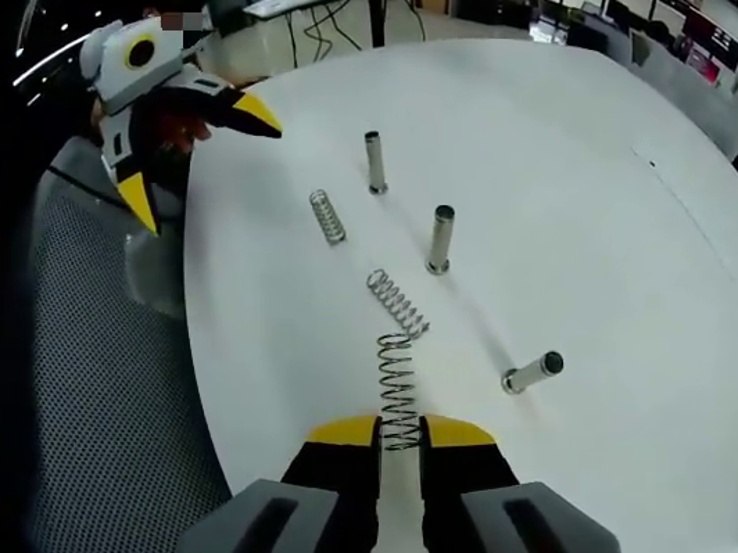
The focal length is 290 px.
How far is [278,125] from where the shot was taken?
19.5cm

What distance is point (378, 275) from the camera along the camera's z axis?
21.3 centimetres

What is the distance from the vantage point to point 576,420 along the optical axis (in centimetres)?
14.1

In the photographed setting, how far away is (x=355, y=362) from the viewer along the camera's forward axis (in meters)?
0.18

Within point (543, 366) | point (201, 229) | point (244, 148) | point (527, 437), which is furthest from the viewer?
point (244, 148)

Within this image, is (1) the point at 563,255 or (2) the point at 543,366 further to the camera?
(1) the point at 563,255

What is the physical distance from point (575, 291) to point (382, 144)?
0.23 m

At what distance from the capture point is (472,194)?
0.797 feet

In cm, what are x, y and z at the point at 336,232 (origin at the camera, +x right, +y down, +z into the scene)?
(-2.6, -3.5, 23.1)

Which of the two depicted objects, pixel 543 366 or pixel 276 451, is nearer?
pixel 543 366

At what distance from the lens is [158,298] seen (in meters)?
0.23

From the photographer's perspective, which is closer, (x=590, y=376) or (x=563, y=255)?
(x=590, y=376)

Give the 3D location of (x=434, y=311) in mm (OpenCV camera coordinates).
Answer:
(44, 23, 195)

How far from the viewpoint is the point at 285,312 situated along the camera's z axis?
20.7 cm

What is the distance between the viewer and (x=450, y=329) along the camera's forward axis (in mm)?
187

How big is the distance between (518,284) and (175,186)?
0.38 m

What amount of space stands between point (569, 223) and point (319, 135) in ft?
0.93

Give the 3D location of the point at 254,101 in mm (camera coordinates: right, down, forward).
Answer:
(-91, -137, 188)

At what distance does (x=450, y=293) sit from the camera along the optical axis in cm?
19.9

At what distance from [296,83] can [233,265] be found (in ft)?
1.20

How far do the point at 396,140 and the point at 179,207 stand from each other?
10.15 inches

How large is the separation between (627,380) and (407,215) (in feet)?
0.74

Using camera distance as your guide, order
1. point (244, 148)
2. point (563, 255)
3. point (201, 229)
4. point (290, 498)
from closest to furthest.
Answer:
point (290, 498) → point (563, 255) → point (201, 229) → point (244, 148)
